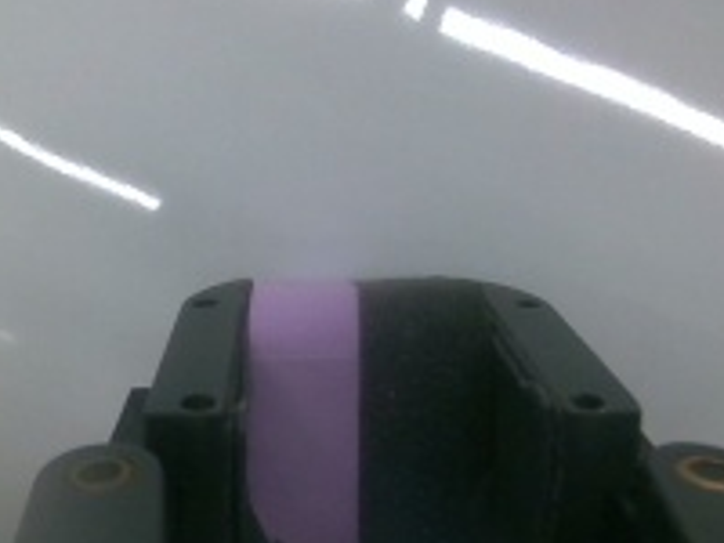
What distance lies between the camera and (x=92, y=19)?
132 millimetres

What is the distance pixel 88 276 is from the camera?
0.443ft

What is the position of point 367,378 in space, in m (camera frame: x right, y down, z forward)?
(0.000, 0.012, 0.091)

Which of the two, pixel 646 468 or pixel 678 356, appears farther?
pixel 678 356

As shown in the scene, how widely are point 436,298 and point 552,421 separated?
2.4cm

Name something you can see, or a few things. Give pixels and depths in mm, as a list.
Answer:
- purple-and-black eraser (305,461): 89 mm

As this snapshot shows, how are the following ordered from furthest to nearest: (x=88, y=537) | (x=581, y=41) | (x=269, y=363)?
(x=581, y=41)
(x=269, y=363)
(x=88, y=537)

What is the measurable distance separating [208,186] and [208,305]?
3.5cm

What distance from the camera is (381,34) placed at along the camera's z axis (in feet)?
0.427

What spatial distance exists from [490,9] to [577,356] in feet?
0.219

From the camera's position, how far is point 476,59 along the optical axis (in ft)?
0.426

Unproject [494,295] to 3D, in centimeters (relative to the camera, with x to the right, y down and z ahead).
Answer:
(1.9, 0.3, 11.5)

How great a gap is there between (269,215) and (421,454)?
5.7 cm

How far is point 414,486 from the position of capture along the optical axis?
0.091 m

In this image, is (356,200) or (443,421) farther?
(356,200)

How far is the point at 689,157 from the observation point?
129 mm

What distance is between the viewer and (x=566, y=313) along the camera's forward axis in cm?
13.2

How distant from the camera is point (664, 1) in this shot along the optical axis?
12.8 centimetres
